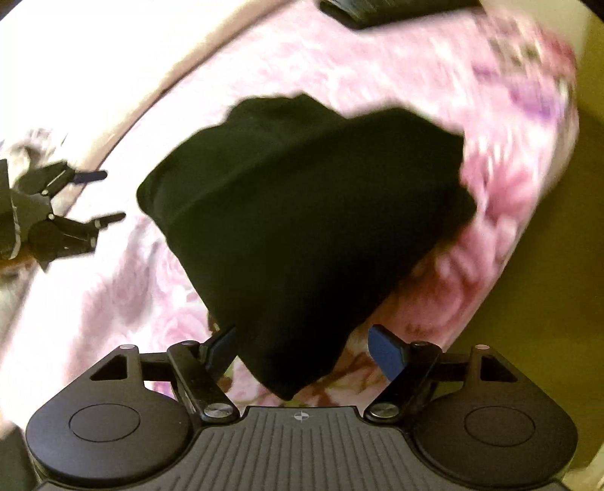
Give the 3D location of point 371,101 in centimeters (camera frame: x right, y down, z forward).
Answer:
(10.6, -22.7, 33.9)

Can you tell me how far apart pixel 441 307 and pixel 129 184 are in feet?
1.87

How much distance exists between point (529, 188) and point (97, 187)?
0.81 m

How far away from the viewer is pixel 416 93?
32.1 cm

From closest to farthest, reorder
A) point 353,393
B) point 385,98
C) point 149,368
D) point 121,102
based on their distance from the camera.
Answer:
point 149,368 → point 353,393 → point 385,98 → point 121,102

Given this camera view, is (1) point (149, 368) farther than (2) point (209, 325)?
No

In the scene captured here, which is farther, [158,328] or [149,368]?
[158,328]

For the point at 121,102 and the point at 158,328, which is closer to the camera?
the point at 158,328

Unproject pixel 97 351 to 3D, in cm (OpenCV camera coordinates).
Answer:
(-34.7, 15.8, 36.8)

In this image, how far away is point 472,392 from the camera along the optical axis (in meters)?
0.06

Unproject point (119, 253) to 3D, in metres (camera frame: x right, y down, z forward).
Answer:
(-0.314, -0.012, 0.417)

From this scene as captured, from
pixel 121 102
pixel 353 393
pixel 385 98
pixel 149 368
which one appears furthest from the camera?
pixel 121 102

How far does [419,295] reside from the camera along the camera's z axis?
240mm

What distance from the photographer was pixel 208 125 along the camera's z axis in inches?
17.32

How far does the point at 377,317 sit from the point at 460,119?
281 mm

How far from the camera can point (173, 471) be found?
36mm

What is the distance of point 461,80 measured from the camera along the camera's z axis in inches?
12.01

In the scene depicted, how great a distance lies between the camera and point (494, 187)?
24.4 cm

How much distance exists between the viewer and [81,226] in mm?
284

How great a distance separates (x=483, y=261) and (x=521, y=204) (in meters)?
0.09

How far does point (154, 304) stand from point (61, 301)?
0.32 meters

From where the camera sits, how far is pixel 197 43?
0.53 m

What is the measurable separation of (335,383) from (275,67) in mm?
542
